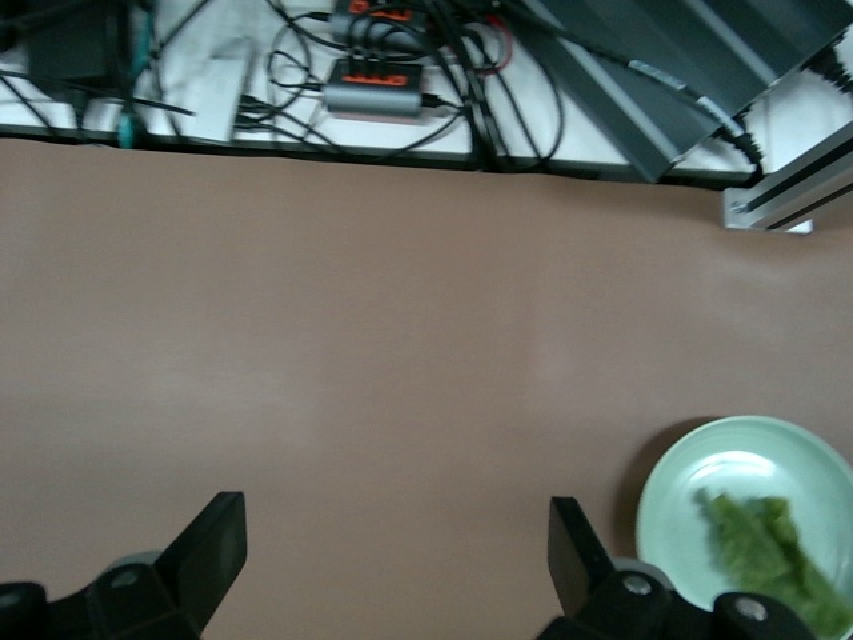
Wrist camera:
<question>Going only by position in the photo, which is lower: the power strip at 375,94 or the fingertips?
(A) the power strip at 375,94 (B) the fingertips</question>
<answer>B</answer>
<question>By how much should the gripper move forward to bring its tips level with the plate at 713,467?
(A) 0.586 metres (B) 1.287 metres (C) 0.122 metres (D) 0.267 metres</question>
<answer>D</answer>
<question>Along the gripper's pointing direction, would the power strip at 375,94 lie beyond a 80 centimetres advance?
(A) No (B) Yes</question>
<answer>A</answer>
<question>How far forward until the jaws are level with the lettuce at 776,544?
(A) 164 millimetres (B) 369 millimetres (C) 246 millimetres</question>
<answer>C</answer>
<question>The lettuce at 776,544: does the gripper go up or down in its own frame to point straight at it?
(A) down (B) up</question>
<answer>A</answer>
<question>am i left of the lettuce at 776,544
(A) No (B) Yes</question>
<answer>B</answer>
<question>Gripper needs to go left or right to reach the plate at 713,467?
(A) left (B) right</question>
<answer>B</answer>
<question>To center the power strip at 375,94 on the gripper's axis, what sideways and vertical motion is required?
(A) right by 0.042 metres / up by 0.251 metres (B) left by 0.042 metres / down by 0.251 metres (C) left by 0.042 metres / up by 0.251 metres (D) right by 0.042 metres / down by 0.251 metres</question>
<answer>C</answer>
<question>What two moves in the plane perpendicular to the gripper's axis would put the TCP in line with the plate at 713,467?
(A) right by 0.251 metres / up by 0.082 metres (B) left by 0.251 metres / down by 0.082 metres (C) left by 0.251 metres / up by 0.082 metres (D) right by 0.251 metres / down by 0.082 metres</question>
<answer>D</answer>
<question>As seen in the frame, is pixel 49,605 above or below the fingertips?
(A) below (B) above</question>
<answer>A</answer>
